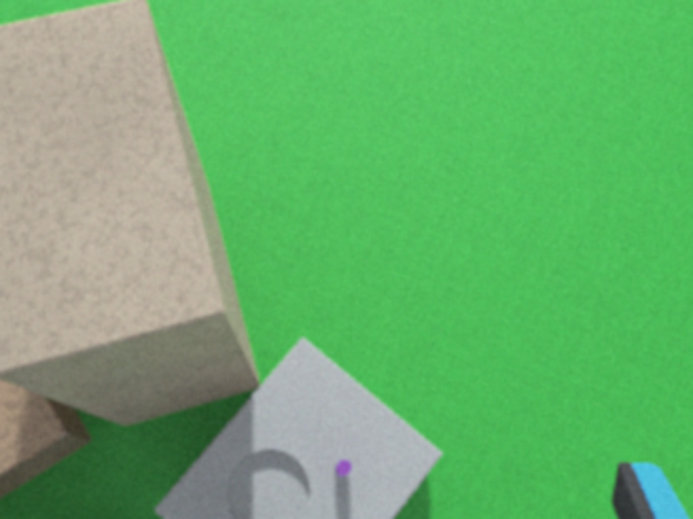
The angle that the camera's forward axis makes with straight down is 15°.
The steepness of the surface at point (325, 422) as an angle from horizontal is 0°.
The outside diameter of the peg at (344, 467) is 0.5 centimeters.
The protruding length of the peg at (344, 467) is 2.7 centimeters.
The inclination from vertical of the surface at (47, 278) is 90°.
